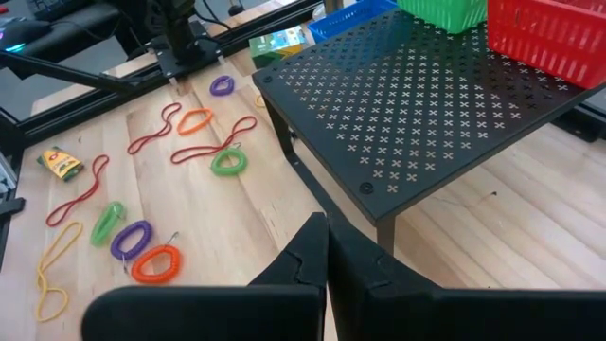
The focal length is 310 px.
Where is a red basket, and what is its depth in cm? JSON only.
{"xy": [547, 32], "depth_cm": 21.9}
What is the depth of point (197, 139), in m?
0.495
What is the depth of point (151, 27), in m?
0.582
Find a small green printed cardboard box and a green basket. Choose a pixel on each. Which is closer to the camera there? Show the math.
Small green printed cardboard box: at (280, 44), depth ≈ 58.2 cm
Green basket: at (455, 14), depth ≈ 28.3 cm
Compare the depths: 28.3 < 58.2
Closer: green basket
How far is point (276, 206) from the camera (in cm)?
38.2
